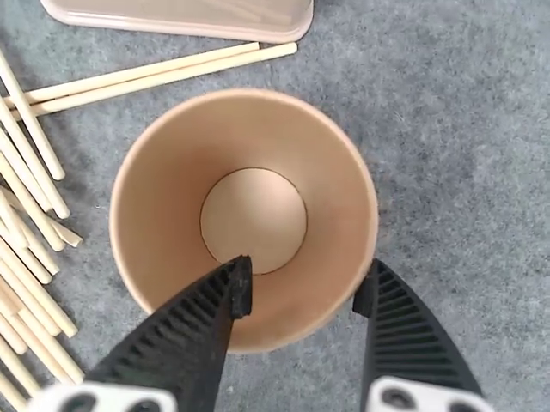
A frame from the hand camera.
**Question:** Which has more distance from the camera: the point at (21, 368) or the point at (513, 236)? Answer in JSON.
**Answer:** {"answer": "point at (513, 236)"}

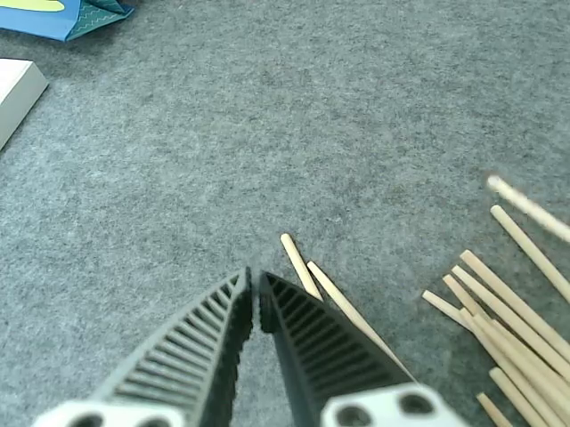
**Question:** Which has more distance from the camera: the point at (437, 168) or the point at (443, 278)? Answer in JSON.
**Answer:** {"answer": "point at (437, 168)"}

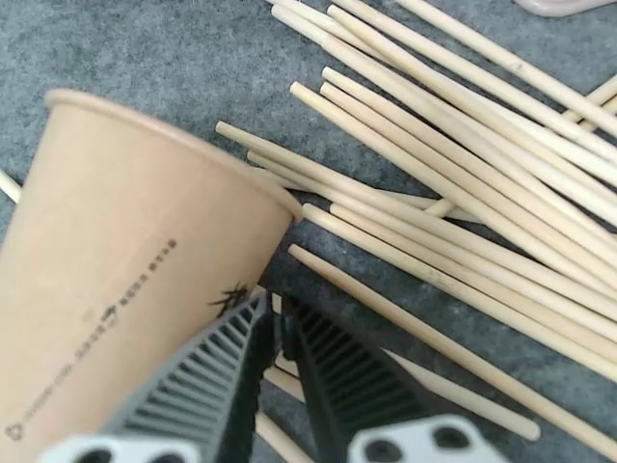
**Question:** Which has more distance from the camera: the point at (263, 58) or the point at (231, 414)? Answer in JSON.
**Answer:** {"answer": "point at (263, 58)"}

